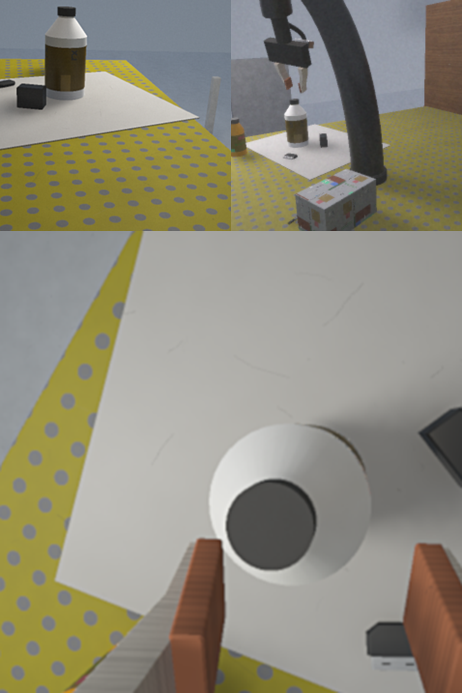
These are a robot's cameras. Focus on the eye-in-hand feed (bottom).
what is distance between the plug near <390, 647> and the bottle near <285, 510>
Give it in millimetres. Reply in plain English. In the real scene, the plug near <390, 647> and the bottle near <285, 510> are separated by 182 millimetres, point to point.
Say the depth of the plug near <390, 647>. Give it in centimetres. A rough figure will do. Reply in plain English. In this image, the depth of the plug near <390, 647> is roughly 29 centimetres.
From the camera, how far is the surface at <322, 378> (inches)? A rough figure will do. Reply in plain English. The surface at <322, 378> lies at roughly 12 inches from the camera.
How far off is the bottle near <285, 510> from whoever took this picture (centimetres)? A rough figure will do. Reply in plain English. The z-distance from the camera to the bottle near <285, 510> is 16 centimetres.
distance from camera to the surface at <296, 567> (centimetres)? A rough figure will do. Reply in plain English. The distance from the camera to the surface at <296, 567> is 19 centimetres.
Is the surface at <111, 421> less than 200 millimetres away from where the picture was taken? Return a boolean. false
